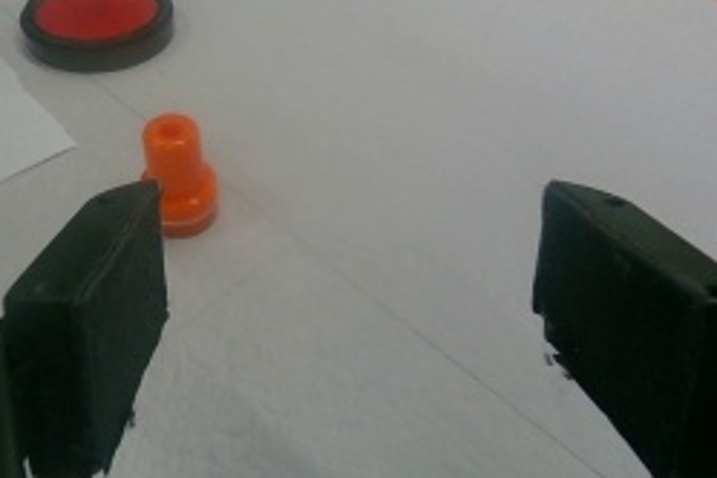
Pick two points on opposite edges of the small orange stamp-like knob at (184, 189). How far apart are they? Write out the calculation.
Actual size ≈ 4.0 cm
Opposite edges: (161, 116), (197, 231)
Apparent size = √((197 − 161)² + (231 − 116)²) = 121 px
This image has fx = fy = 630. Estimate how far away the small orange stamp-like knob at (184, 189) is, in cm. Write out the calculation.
Distance = focal length × actual size ÷ apparent size = 630 × 4.0 ÷ 121 = 20.8 cm
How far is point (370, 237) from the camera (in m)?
0.21
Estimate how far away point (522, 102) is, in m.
0.27
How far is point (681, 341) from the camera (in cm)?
6.8
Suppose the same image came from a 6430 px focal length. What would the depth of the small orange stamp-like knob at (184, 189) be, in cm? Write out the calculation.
Distance = focal length × actual size ÷ apparent size = 6430 × 4.0 ÷ 121 = 212.6 cm
